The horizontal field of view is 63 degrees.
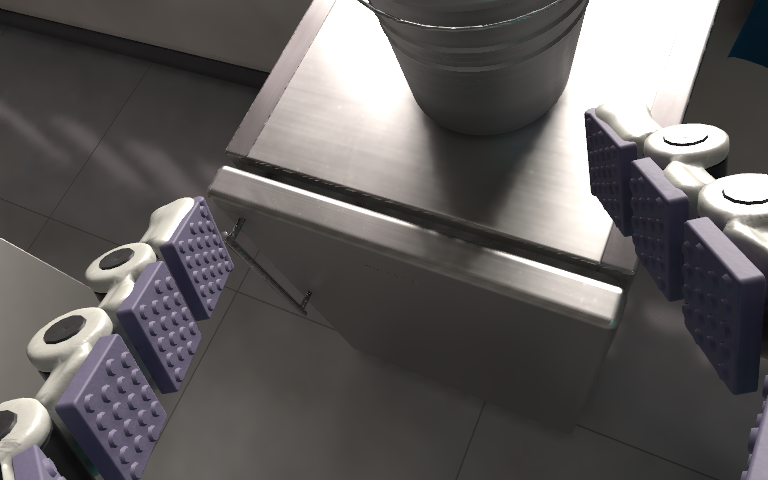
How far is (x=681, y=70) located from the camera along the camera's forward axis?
76.2 centimetres

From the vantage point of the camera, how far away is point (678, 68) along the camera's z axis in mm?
764

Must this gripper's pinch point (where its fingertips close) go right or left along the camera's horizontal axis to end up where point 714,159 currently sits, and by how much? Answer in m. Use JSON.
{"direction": "right", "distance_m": 0.058}

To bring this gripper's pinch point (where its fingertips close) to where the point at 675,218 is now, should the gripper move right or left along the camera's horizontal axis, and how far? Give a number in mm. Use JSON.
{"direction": "right", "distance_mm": 47}

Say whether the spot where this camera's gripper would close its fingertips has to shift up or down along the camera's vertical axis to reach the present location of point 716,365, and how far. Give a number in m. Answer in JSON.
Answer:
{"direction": "down", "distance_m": 0.026}

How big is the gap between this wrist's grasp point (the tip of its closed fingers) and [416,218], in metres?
0.623

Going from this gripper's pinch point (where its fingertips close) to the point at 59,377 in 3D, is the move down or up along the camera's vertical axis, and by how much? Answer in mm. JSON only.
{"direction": "down", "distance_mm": 30}

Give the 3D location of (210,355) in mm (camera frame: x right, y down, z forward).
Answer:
(-464, 309, 1671)

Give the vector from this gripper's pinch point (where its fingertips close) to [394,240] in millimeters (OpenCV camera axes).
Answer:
(10, 7, 601)

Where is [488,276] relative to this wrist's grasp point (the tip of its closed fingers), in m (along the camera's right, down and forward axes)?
(0.115, 0.048, 0.558)

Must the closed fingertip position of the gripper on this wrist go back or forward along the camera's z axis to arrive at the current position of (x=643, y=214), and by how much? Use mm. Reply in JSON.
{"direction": "back", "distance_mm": 30}

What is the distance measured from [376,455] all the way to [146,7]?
1446 millimetres

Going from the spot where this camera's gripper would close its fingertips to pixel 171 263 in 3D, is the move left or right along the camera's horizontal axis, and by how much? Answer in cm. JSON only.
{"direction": "left", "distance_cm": 5.1}

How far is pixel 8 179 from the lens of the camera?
6.873ft

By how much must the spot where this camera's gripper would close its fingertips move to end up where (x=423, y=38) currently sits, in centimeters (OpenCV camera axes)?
(3.6, -19.3, 47.0)

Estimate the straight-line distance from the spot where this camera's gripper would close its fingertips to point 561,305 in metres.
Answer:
0.566

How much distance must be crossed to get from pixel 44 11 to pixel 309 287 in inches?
69.41

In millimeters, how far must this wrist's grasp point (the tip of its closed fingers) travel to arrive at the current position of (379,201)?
634

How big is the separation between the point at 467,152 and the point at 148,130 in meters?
1.572

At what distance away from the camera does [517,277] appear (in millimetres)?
700
